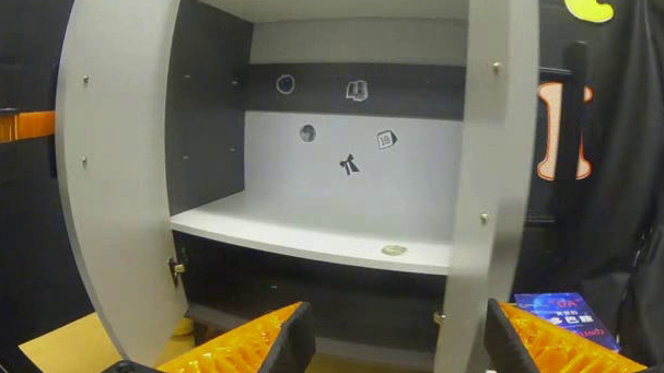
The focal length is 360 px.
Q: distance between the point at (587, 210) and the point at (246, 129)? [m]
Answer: 0.914 m
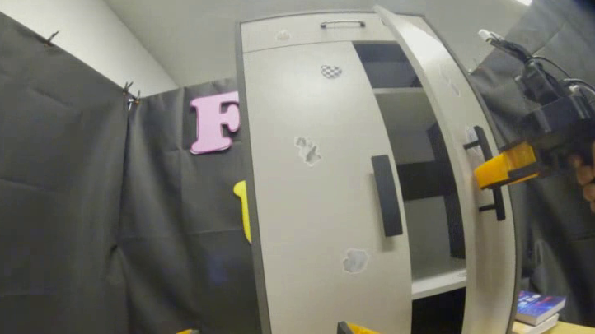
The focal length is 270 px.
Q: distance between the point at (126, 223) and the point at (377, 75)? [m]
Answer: 1.097 m
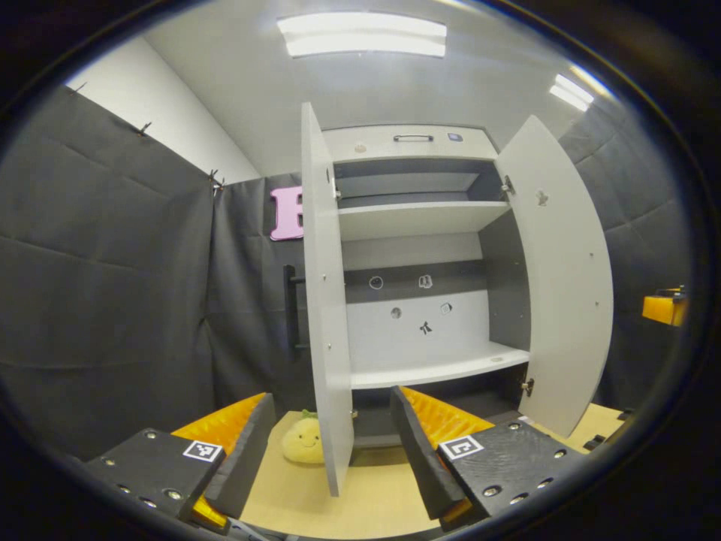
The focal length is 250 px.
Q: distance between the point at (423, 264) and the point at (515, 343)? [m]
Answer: 0.268 m
